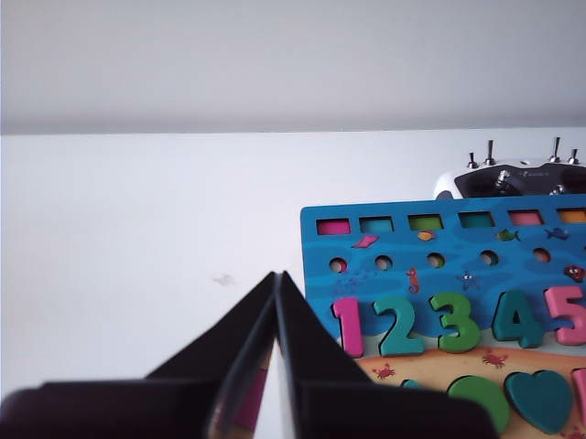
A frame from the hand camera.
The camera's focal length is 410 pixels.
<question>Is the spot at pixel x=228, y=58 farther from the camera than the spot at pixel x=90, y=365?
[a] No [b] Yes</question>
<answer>b</answer>
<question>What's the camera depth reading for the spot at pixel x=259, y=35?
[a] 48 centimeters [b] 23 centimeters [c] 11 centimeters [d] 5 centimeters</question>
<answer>a</answer>
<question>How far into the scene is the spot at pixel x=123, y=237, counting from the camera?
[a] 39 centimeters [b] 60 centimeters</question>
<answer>a</answer>
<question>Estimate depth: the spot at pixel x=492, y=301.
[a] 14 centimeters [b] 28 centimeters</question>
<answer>b</answer>
